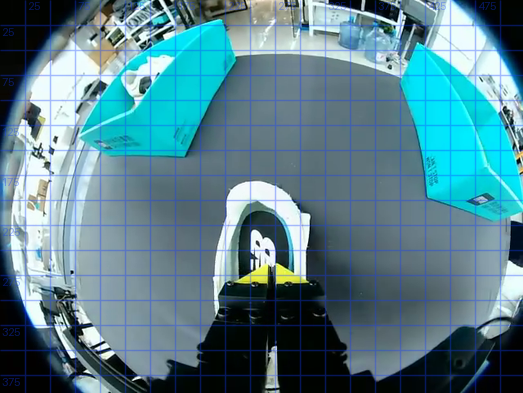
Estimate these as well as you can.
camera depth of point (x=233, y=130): 268 mm
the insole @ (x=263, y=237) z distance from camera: 143 mm
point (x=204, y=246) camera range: 230 mm
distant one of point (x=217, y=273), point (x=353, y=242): point (x=353, y=242)
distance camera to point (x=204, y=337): 197 mm
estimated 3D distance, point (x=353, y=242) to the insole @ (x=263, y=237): 134 mm
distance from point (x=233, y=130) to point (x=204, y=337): 350 mm
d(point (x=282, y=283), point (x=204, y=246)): 179 mm
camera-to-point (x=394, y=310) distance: 172 mm
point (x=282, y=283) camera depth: 86 mm
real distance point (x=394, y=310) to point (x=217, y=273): 256 mm
